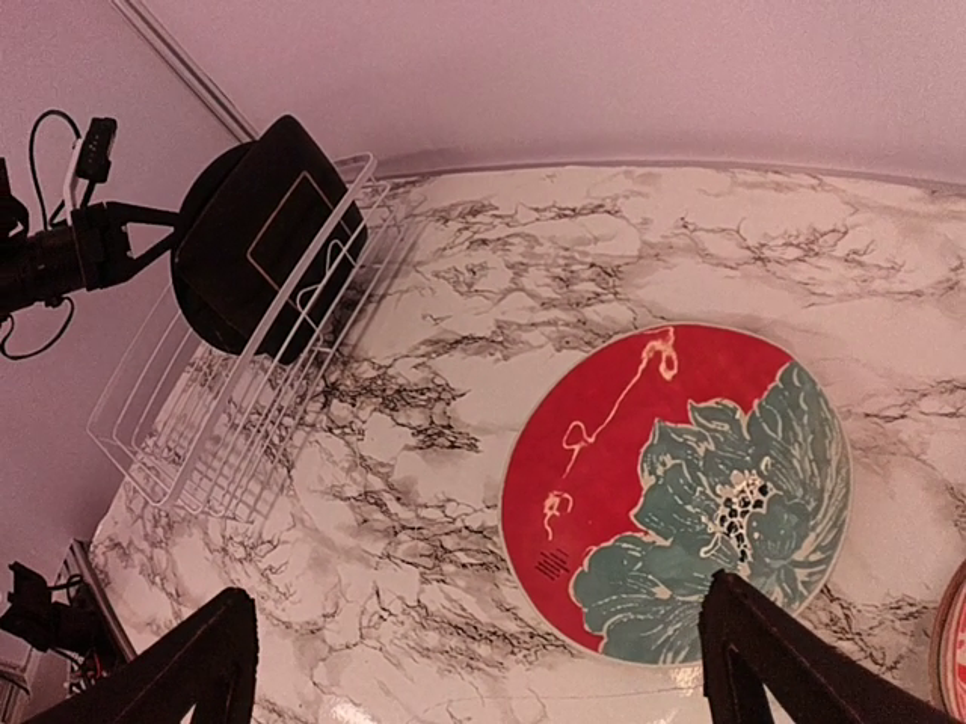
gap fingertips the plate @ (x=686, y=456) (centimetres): 23.9
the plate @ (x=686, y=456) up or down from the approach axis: down
